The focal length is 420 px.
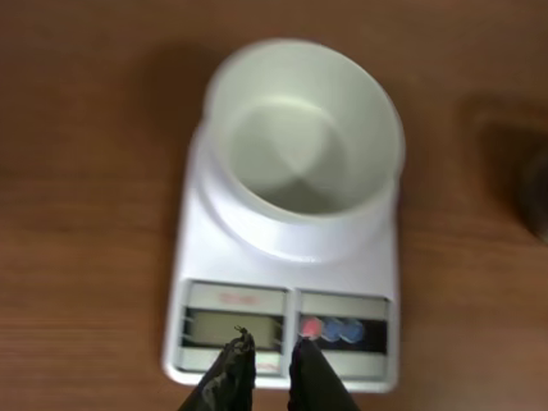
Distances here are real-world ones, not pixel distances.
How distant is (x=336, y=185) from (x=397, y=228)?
0.271 ft

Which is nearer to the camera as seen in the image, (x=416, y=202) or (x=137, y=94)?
(x=137, y=94)

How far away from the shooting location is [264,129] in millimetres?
289

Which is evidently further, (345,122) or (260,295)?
(345,122)

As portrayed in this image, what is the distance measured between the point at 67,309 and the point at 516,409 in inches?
12.90

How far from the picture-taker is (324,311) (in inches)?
10.87

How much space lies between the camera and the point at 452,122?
1.280ft

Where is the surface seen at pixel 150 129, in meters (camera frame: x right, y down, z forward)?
(-0.093, -0.057, 0.317)

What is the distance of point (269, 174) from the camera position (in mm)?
278

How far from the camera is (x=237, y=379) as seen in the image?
7.1 cm

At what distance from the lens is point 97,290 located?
26.9cm

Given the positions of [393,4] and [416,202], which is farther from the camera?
[393,4]

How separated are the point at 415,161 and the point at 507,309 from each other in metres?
0.143

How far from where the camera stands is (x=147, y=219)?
0.292 metres

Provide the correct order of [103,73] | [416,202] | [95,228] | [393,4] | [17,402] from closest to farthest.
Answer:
1. [17,402]
2. [95,228]
3. [103,73]
4. [416,202]
5. [393,4]

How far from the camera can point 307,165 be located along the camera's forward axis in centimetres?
28.7

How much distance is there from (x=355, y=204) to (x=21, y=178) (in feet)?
0.735

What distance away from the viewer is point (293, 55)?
0.271 m

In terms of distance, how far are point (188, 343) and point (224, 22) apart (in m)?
0.273

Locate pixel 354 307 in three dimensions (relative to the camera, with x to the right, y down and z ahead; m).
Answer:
(0.055, 0.070, 0.281)

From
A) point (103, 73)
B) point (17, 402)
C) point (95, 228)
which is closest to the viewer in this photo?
point (17, 402)

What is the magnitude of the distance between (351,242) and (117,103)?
0.669 feet

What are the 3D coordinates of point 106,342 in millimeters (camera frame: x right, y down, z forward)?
(-105, 86, 259)
